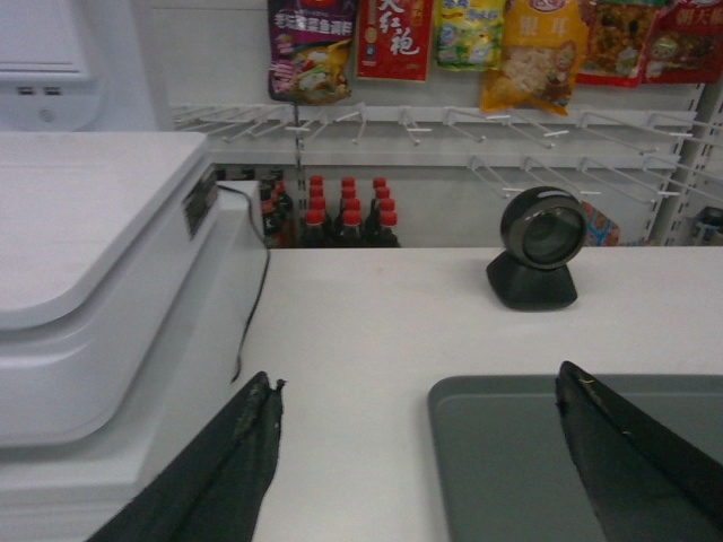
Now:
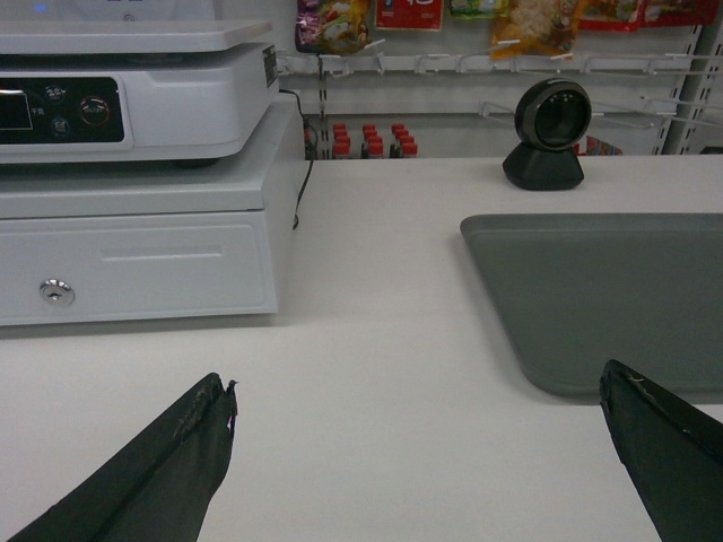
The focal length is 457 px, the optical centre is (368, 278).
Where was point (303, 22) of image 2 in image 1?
[276, 69]
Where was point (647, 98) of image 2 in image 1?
[647, 155]
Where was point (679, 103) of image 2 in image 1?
[679, 165]
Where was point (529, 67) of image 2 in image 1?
[521, 121]
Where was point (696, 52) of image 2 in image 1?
[699, 109]
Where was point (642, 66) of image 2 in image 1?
[642, 123]
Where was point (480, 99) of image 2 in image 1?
[469, 152]
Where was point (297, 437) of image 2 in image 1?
out of view
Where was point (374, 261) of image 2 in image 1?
[320, 448]
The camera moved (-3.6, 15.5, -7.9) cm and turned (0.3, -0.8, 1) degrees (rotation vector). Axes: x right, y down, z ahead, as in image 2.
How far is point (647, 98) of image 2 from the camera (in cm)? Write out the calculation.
Match in image 1: (647, 155)
Lens distortion: small
Corrected for the turn = (647, 155) rotated by (-0.3, 0.8, -1) degrees = (653, 152)
Shift in y = 152 - 98 = 54 px
Pixels from centre = 152 - 278 = -126 px
Depth = (focal length * move down - pixels from centre * move ahead) / shift = (457 * 15.5 - (-126) * (-7.9)) / 54 = (7083.5 - 995.4) / 54 = 6088.1 / 54 = 112.7 cm
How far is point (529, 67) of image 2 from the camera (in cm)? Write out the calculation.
Match in image 1: (521, 121)
Lens distortion: small
Corrected for the turn = (521, 121) rotated by (-0.3, 0.8, -1) degrees = (525, 120)
Shift in y = 120 - 67 = 53 px
Pixels from centre = 120 - 278 = -158 px
Depth = (focal length * move down - pixels from centre * move ahead) / shift = (457 * 15.5 - (-158) * (-7.9)) / 53 = (7083.5 - 1248.2) / 53 = 5835.3 / 53 = 110.1 cm
